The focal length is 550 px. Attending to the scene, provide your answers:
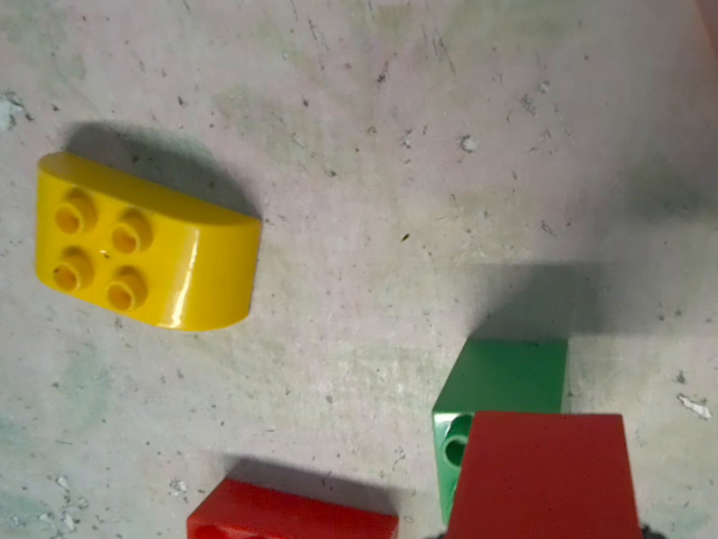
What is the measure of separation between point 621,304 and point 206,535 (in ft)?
0.491

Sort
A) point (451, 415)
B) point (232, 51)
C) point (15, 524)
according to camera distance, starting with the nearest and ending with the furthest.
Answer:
point (451, 415) → point (232, 51) → point (15, 524)

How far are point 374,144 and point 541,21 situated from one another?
57 mm

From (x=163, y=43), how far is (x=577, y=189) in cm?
12.5

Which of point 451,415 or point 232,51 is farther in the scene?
point 232,51

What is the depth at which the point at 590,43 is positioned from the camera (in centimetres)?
13.1

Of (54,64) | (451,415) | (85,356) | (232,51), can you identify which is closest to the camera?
(451,415)

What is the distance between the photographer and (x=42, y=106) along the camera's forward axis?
20.1 centimetres

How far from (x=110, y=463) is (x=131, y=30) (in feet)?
0.464

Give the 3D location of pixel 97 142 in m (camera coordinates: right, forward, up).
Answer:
(-0.075, 0.197, 0.036)

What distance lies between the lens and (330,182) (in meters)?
0.171

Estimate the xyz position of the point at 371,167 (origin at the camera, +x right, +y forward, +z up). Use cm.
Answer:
(0.5, 16.5, 2.8)

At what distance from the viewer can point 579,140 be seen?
0.139m

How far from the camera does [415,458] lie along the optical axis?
0.189m

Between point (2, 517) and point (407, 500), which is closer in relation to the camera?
point (407, 500)

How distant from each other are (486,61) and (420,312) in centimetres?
7.2

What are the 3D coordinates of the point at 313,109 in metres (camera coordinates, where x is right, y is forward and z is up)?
(-0.011, 0.167, 0.043)

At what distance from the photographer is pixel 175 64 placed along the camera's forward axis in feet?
0.590

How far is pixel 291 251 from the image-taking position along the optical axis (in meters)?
0.183

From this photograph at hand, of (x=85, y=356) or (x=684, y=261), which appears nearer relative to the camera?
(x=684, y=261)

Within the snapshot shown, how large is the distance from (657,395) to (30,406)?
218 mm

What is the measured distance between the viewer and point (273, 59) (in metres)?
0.167

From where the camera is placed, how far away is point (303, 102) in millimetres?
168
